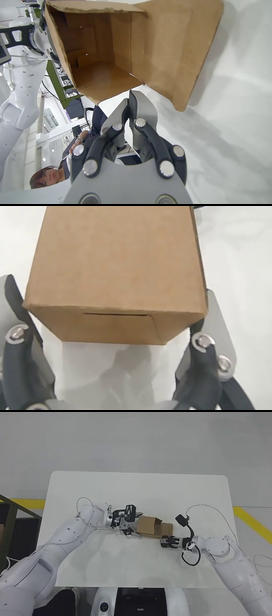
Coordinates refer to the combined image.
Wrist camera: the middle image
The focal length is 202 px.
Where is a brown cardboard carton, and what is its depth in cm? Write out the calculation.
Position in the image: (118, 250)
Edges: (32, 260), (202, 268)
Apparent span = √((202 − 32)² + (268 − 260)²) = 170 px
True span ≈ 8.2 cm
Distance from the camera = focal length × true span ÷ apparent span = 202 × 8.2 ÷ 170 = 9.7 cm
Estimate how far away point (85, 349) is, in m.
0.153
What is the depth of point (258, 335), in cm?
16.0
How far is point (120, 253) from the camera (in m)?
0.100
